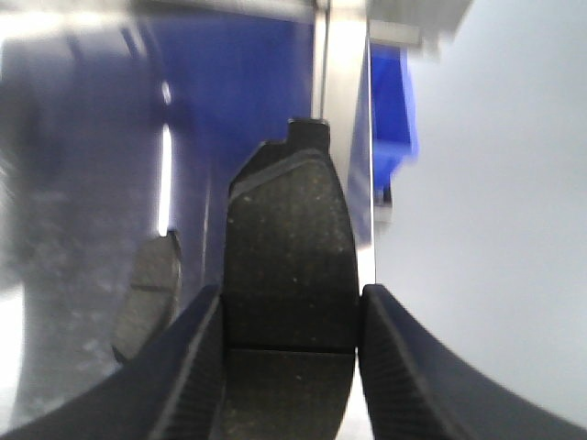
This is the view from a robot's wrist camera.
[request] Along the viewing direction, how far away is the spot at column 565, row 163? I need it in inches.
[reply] About 53.6 in from the camera.
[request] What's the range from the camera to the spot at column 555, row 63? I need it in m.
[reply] Roughly 1.570 m.
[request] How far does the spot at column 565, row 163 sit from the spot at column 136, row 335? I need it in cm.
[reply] About 140.3 cm apart.
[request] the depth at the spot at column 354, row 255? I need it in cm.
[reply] Approximately 11.6 cm.
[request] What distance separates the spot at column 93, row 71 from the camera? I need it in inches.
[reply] It's about 19.2 in away.
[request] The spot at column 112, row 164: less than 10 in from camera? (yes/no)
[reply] no
